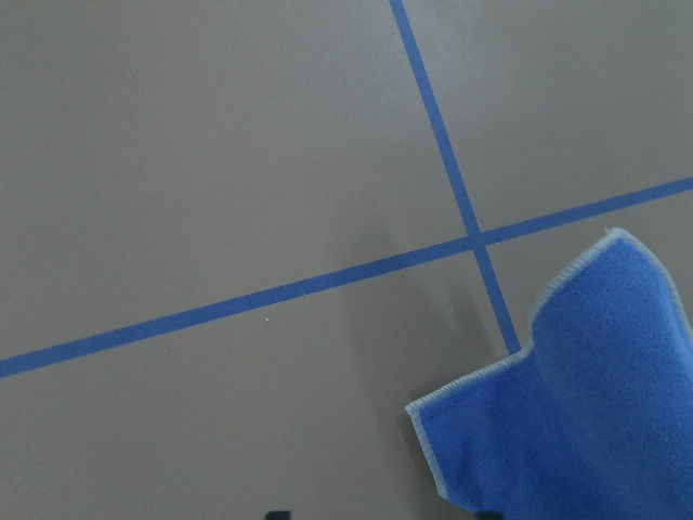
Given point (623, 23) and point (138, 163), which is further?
point (623, 23)

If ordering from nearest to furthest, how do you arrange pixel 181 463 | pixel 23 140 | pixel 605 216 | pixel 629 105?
pixel 181 463 < pixel 23 140 < pixel 605 216 < pixel 629 105

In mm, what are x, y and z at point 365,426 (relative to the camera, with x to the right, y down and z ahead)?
(12, 106, 327)

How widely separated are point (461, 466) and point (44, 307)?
0.28m

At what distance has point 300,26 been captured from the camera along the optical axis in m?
0.38

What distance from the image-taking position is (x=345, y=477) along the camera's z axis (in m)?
0.32

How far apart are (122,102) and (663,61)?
44.5 cm

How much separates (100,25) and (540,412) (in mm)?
395

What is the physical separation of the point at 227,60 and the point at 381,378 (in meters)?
0.25

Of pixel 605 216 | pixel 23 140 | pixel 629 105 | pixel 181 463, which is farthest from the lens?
pixel 629 105

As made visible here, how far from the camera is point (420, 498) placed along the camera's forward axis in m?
0.32

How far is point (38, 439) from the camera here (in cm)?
29.2

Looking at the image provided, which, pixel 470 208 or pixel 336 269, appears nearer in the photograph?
pixel 336 269

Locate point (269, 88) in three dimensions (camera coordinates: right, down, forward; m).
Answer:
(-0.056, -0.126, 0.364)

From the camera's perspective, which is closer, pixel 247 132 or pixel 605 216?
pixel 247 132

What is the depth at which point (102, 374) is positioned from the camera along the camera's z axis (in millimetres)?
305

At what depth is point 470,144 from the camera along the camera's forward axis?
0.39 meters

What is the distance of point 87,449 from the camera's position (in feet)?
0.97

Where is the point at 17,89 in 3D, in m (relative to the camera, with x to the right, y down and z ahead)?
(-0.218, -0.115, 0.331)

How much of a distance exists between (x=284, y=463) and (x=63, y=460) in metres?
0.13

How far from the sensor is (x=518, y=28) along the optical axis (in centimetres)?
41.6

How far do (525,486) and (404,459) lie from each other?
7.9 cm

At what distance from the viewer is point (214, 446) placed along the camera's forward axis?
30.8 centimetres
